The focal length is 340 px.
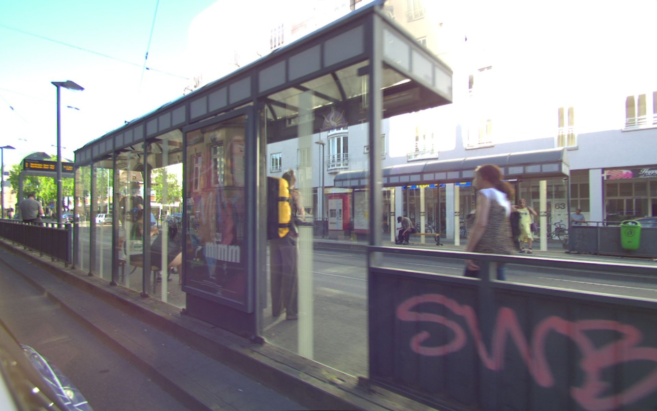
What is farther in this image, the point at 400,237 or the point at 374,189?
the point at 400,237

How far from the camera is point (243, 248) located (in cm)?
1454

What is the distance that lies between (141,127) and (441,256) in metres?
8.47

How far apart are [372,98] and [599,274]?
27.6 feet

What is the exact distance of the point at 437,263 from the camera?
32.0 ft

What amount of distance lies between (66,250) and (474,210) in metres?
8.39

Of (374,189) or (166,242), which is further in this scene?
(166,242)

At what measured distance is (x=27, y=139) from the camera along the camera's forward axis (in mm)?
20410

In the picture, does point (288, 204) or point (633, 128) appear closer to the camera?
point (288, 204)

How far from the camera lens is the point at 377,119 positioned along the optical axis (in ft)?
7.12

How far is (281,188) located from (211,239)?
1621cm

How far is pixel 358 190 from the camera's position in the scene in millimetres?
2331

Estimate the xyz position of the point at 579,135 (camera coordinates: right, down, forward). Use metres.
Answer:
(14.25, -3.70, 19.00)

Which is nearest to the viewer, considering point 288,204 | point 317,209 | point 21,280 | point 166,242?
point 317,209

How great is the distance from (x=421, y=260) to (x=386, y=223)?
28.2ft

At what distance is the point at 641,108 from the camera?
17321 mm

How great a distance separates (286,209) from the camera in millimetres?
3570

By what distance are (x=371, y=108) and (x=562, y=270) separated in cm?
825

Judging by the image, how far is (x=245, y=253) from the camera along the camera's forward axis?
40.6ft

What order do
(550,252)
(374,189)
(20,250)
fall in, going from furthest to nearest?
(20,250), (550,252), (374,189)

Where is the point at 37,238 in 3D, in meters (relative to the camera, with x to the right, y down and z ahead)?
(-8.21, 0.96, 9.81)

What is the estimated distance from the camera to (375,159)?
232 centimetres

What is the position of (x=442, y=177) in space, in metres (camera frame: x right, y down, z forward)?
(3.83, -0.83, 10.98)
